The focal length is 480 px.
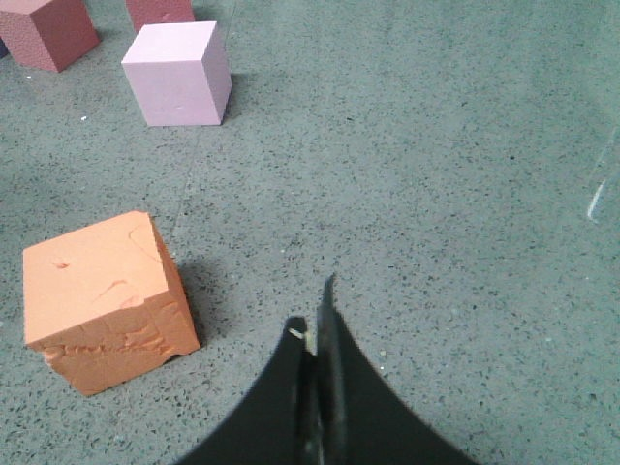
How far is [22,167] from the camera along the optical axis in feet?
1.260

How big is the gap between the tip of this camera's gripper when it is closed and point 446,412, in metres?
0.144

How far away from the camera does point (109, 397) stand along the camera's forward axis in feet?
0.820

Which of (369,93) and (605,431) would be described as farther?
(369,93)

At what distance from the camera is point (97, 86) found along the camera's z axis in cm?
45.6

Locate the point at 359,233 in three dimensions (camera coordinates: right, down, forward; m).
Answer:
(0.034, 0.008, 0.309)

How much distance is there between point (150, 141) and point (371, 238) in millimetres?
205

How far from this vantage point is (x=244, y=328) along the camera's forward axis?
0.884ft

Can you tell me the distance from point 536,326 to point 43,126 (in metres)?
0.412

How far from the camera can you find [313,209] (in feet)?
1.073

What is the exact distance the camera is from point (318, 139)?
37.8cm

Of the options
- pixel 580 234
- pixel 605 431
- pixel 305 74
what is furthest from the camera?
pixel 305 74

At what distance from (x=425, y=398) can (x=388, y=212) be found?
0.410 feet

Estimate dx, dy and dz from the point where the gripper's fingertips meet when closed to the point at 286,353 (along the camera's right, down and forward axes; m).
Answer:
(-0.007, -0.006, -0.023)

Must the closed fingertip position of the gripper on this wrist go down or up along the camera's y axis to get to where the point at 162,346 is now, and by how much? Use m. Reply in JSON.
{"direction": "down", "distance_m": 0.032}

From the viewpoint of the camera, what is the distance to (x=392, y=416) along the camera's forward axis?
7.2cm

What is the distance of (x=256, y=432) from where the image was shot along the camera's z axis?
6.9 cm

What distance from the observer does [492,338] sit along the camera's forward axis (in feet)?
0.833

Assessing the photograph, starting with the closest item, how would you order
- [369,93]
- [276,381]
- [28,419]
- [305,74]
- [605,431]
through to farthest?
[276,381] → [605,431] → [28,419] → [369,93] → [305,74]

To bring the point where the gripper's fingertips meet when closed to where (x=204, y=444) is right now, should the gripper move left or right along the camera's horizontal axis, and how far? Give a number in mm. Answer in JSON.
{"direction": "left", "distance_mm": 17}

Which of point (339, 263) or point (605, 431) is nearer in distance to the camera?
point (605, 431)

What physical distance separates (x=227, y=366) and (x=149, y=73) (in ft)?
0.767

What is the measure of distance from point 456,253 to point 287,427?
0.243m

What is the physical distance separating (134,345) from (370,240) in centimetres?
15.1

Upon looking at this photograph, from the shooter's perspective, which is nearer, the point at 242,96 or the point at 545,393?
the point at 545,393

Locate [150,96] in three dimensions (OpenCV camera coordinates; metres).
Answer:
(-0.124, -0.099, 0.382)

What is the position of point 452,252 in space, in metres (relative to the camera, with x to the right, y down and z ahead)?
(0.090, 0.019, 0.293)
